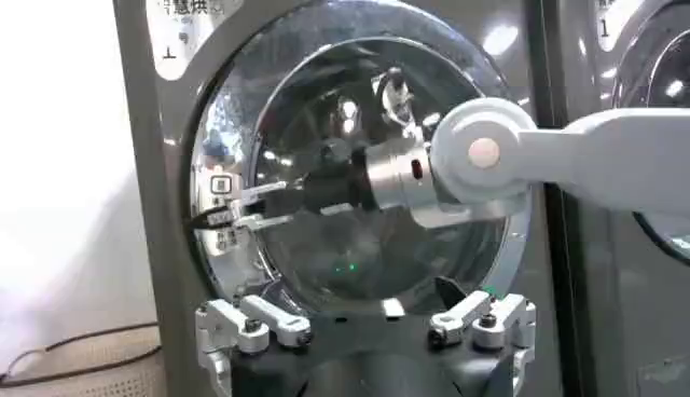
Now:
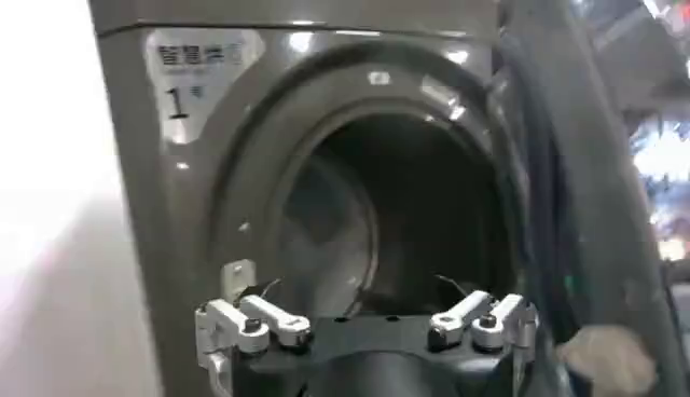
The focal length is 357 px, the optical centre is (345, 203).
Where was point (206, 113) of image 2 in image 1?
[190, 56]
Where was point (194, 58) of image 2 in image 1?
[183, 9]
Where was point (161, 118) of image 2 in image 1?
[155, 59]
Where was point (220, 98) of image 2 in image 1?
[202, 43]
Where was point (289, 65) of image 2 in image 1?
[263, 14]
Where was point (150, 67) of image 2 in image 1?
[148, 17]
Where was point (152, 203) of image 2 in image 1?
[146, 125]
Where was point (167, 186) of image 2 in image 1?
[158, 112]
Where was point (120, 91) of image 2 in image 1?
[126, 36]
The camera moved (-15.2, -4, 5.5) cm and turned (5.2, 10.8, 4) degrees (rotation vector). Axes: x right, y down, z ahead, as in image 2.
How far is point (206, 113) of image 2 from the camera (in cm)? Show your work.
Match in image 1: (190, 56)
Lens distortion: small
With the camera's turn undone = (190, 56) rotated by (-5.2, -10.8, -4) degrees = (99, 93)
Shift in x = 99 - 206 = -107 px
Pixels from centre = 99 - 345 = -246 px
Depth = (focal length · move right - pixels from centre · move ahead) / shift = (357 · (-15.2) - (-246) · 5.5) / (-107) = (-5426.4 - (-1353)) / (-107) = -4073.4 / (-107) = 38.1 cm
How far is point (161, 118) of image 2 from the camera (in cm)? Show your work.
Match in image 1: (155, 59)
Lens distortion: small
With the camera's turn undone = (155, 59) rotated by (-5.2, -10.8, -4) degrees = (56, 96)
Shift in x = 56 - 161 = -105 px
Pixels from centre = 56 - 345 = -289 px
Depth = (focal length · move right - pixels from centre · move ahead) / shift = (357 · (-15.2) - (-289) · 5.5) / (-105) = (-5426.4 - (-1589.5)) / (-105) = -3836.9 / (-105) = 36.5 cm
